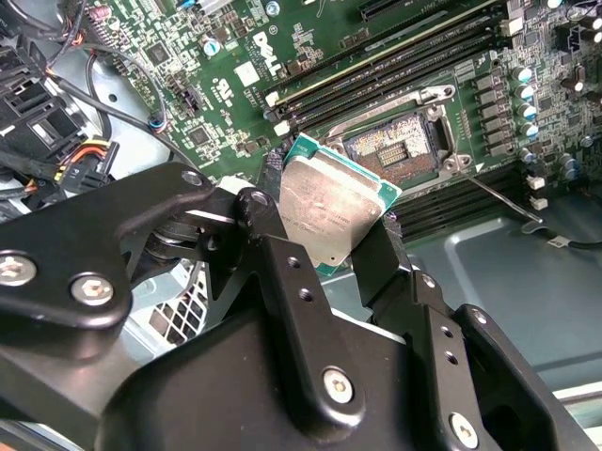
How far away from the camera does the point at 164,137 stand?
10.36 inches

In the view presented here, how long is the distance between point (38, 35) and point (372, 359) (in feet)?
0.844

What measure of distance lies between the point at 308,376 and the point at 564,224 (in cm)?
28.7

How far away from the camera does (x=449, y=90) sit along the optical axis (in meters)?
0.246

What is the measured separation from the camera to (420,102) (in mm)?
250

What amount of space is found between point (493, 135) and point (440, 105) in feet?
0.146

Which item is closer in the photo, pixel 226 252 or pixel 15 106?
pixel 226 252

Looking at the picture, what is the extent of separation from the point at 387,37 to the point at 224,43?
10.1 centimetres

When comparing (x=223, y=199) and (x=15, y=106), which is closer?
(x=223, y=199)

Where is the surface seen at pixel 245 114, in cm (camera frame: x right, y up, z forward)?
(-3.7, 7.6, 25.9)

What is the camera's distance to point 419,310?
103 mm

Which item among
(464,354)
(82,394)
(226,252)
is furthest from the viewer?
(226,252)

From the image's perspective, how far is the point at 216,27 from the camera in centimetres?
22.7

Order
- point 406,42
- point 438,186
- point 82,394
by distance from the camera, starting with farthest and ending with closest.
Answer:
1. point 438,186
2. point 406,42
3. point 82,394

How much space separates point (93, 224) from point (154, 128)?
0.190 m

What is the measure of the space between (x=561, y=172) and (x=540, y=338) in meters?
0.134

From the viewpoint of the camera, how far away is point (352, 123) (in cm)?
25.9

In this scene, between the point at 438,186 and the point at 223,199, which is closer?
the point at 223,199

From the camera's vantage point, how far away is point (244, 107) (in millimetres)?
256

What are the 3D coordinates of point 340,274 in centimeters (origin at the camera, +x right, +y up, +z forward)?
(3.7, -4.7, 33.9)

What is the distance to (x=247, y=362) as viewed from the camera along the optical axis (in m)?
0.068

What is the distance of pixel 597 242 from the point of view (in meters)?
0.248

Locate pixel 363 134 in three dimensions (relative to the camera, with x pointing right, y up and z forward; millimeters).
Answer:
(45, 63, 263)
